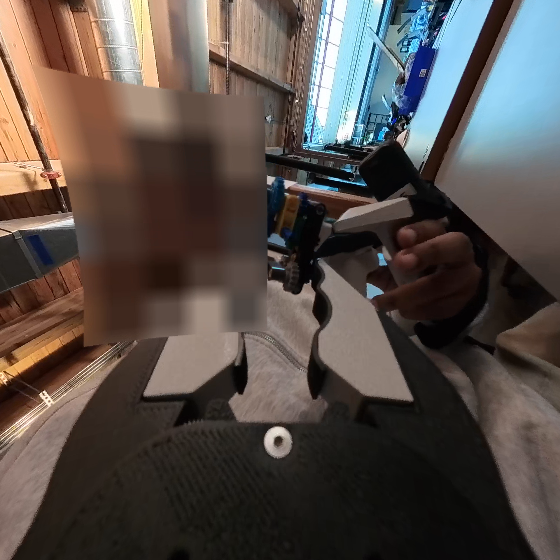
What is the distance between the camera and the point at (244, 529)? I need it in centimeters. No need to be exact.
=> 4 centimeters
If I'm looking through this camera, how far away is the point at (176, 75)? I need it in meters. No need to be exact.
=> 2.06 meters
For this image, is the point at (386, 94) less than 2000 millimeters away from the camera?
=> no
